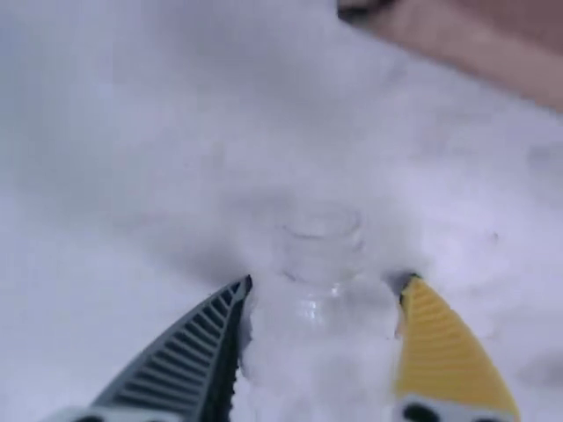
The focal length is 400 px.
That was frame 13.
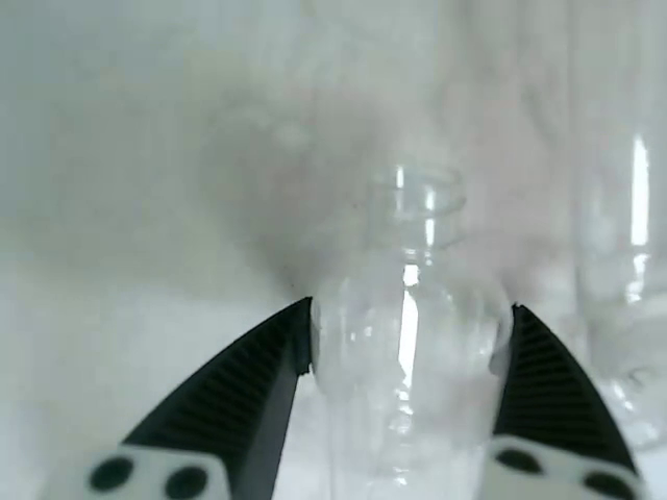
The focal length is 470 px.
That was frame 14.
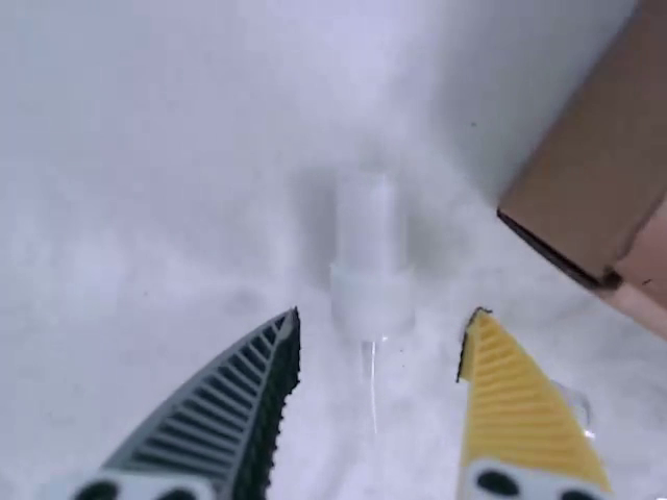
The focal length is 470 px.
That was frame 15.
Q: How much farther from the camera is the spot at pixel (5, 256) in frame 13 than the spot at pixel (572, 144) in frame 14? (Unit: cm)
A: 2.5
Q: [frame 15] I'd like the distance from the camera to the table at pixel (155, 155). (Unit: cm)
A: 12.8
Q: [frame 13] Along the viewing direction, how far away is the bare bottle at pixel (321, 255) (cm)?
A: 11.7
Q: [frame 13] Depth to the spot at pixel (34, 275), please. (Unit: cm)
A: 13.5
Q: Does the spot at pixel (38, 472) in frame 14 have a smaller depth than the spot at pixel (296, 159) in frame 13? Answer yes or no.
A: No.
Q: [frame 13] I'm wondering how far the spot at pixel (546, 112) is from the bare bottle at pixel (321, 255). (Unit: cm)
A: 7.1
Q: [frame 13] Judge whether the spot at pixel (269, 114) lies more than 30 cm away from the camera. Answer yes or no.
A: No.
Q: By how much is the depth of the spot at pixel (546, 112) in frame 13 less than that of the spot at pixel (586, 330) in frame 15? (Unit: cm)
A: 4.2
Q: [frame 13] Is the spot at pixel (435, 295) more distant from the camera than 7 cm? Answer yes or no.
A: Yes.
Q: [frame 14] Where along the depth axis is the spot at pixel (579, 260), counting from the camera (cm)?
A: 11.9
